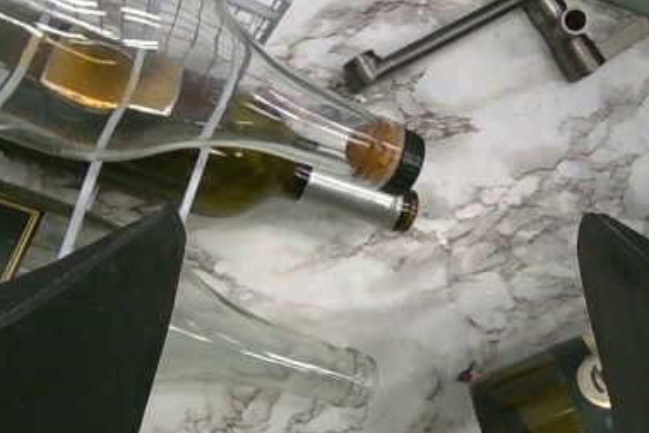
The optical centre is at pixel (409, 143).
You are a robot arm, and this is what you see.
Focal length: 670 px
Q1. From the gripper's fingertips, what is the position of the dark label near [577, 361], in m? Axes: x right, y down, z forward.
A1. (0.093, 0.093, 0.194)

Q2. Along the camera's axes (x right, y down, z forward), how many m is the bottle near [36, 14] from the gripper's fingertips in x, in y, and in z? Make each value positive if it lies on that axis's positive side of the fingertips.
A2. (-0.115, -0.061, 0.069)

